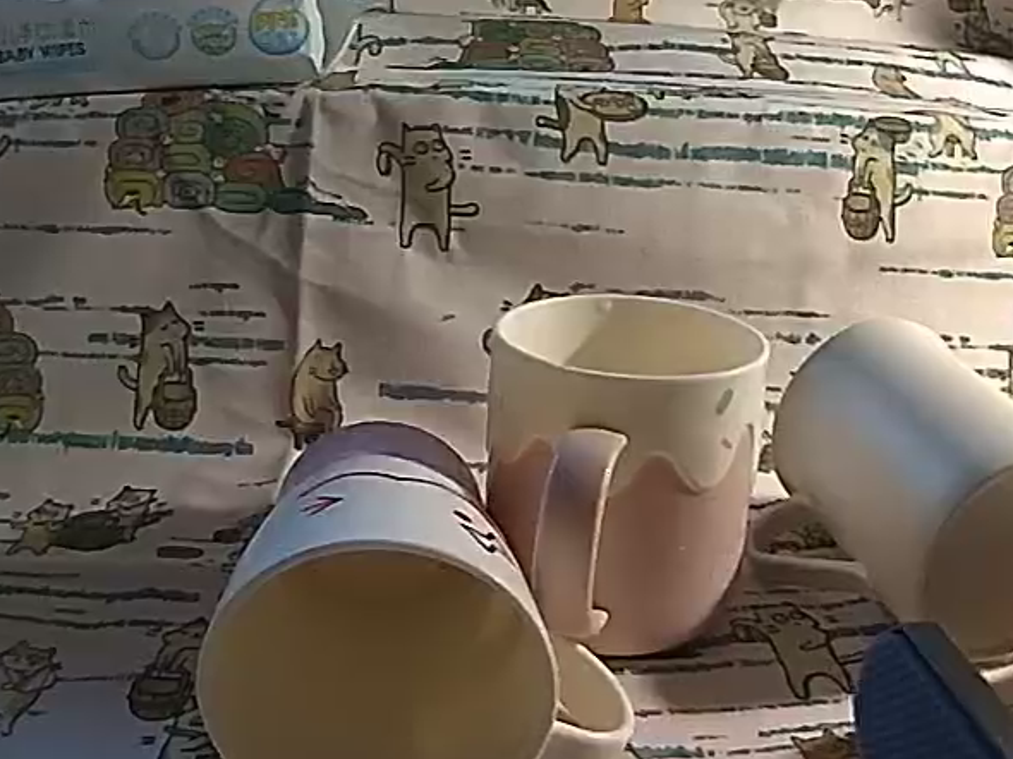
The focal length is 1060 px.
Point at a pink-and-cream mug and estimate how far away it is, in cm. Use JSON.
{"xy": [625, 478], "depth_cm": 27.4}
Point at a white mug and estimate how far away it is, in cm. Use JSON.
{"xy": [376, 649], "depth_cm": 21.8}
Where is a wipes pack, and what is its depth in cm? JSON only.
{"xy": [119, 31], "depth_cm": 41.1}
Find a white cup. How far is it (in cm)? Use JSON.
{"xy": [934, 469], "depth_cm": 27.8}
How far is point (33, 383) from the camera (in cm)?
42.7
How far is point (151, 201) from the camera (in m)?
0.43
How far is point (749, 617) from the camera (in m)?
0.32
